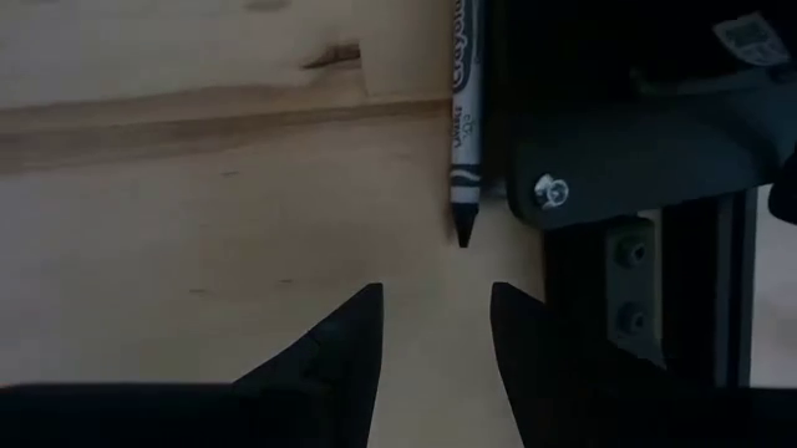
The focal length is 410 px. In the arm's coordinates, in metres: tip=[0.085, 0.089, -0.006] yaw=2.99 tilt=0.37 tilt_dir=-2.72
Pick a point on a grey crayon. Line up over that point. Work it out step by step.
Grey crayon: at (463, 148)
Where the gripper would land: (434, 288)
Offset right in the image ≈ 0.006 m
Offset up in the image ≈ 0.038 m
Image right, in the arm's axes = (cos(yaw), sin(yaw)) = (cos(2.99), sin(2.99)) = (-0.989, 0.151)
Image up, in the arm's axes = (-sin(yaw), cos(yaw)) = (-0.151, -0.989)
Move = offset right × image right + offset up × image up = 0.006 × (-0.989, 0.151) + 0.038 × (-0.151, -0.989) = (-0.012, -0.037) m
Goal = tip + move = (0.085, 0.089) + (-0.012, -0.037) = (0.073, 0.052) m
Length of the move = √((-0.012)² + (-0.037)²) = 0.039 m
Lined up before the move (within 0.02 m)? 0.039 ≥ 0.02, so no
